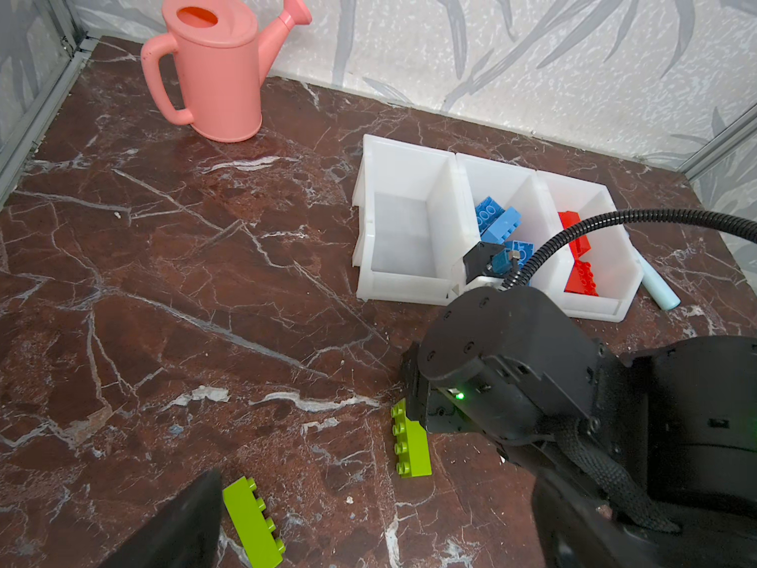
To bring the camera into contact with one of the blue studded plastic brick at x=490, y=211 or the lime green lego at x=263, y=547, which needs more travel?
the blue studded plastic brick
If the image is turned a quarter turn counterclockwise, does the lime green lego at x=263, y=547 end up lower or higher than the blue studded plastic brick at x=490, y=211?
lower
Suppose the wrist-camera picture is spun 180 degrees. Of the lime green lego at x=263, y=547 or the blue studded plastic brick at x=490, y=211, which ends up closer to the image's bottom?
the blue studded plastic brick
Could a small leftward step, from the camera's view, help line the gripper up with the blue studded plastic brick at x=490, y=211?
no
Suppose you skip the lime green lego at x=263, y=547 except when it is nearer the camera than the blue studded plastic brick at x=490, y=211. Do you skip the lime green lego at x=263, y=547?
no
